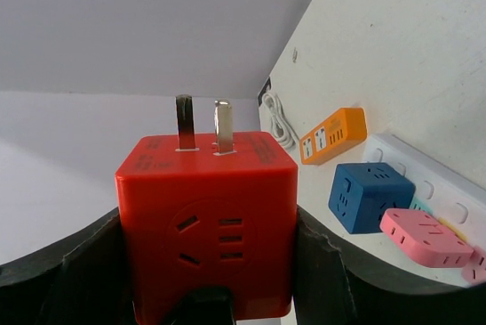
Input: Is there more horizontal room between the pink adapter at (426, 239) and the left edge of the photo than between it and the right edge?
Output: yes
Input: If the two objects were actually the same size, which would look smaller in the image, the smooth orange plastic power strip at (341, 132) or the pink adapter?
Output: the smooth orange plastic power strip
Input: To swap the pink adapter and the plug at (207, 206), which way should someone at the camera slide the pink adapter, left or right?
Output: left
Input: So that the arms' paths don't cross, which object should the left-hand arm in the image handle, the white power strip at (480, 217) or the smooth orange plastic power strip at (341, 132)?
Output: the smooth orange plastic power strip
Input: In the camera image, which one lacks the other on its left side: the plug or the smooth orange plastic power strip at (341, 132)?
Output: the plug
Input: Which is nearer to bumping into the bottom border of the picture: the smooth orange plastic power strip at (341, 132) or the white power strip at (480, 217)?
Output: the white power strip
